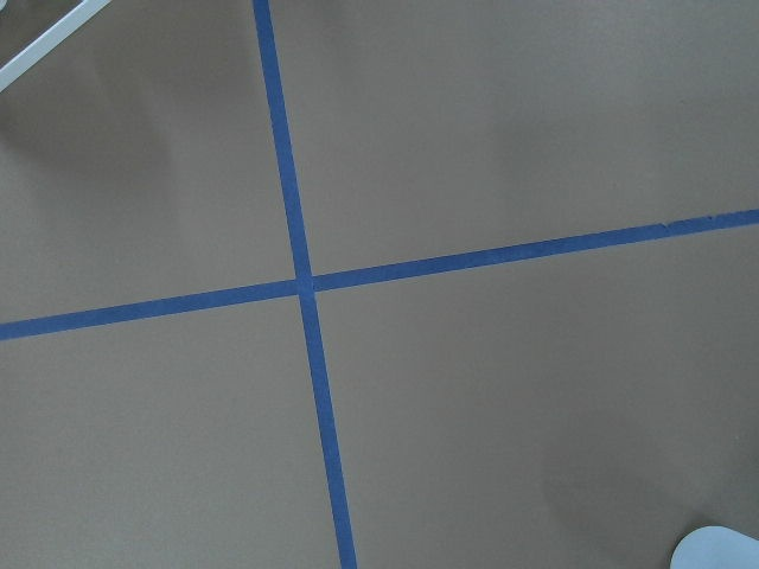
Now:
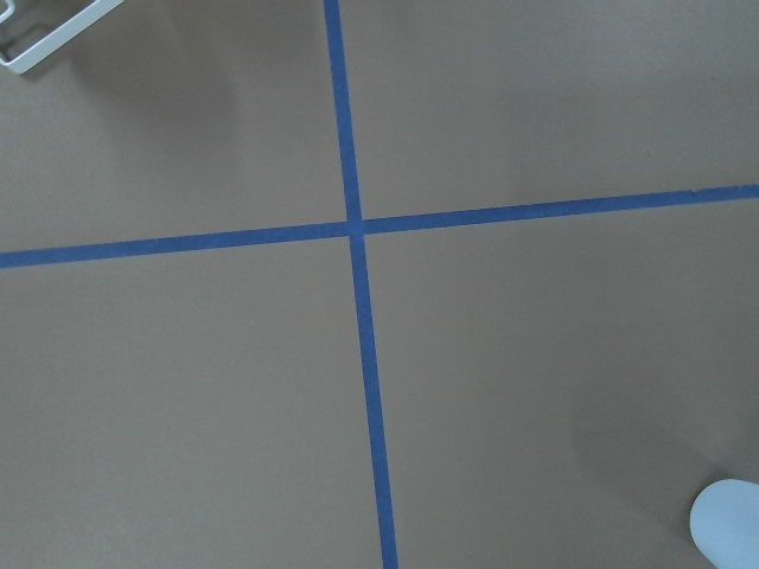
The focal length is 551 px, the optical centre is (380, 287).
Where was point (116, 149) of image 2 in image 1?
[45, 217]
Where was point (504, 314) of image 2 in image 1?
[468, 368]
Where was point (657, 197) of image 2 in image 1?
[626, 233]
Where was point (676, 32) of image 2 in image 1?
[640, 54]
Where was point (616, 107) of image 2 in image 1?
[578, 139]
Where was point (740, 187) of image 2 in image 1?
[714, 218]
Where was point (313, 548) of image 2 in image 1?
out of view
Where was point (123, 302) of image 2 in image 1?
[64, 379]
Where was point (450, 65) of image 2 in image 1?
[397, 105]
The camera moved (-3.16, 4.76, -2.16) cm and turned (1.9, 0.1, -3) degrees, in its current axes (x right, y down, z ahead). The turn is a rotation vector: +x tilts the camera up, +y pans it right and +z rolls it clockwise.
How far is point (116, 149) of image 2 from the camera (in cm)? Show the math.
In image 1: (45, 217)
Lens distortion: small
Corrected for the turn = (45, 217) rotated by (-1.9, -0.1, 3) degrees = (49, 218)
Shift in y = 218 - 149 = 69 px
Pixels from centre = 218 - 287 = -69 px
Depth = (focal length × move down - pixels from centre × move ahead) / shift = (551 × 4.76 - (-69) × (-2.16)) / 69 = (2622.76 - 149.04) / 69 = 2473.72 / 69 = 35.9 cm
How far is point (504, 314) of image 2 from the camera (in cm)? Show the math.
In image 1: (468, 368)
Lens distortion: small
Corrected for the turn = (468, 368) rotated by (-1.9, -0.1, 3) degrees = (463, 391)
Shift in y = 391 - 314 = 77 px
Pixels from centre = 391 - 287 = 104 px
Depth = (focal length × move down - pixels from centre × move ahead) / shift = (551 × 4.76 - 104 × (-2.16)) / 77 = (2622.76 - (-224.64)) / 77 = 2847.4 / 77 = 37.0 cm
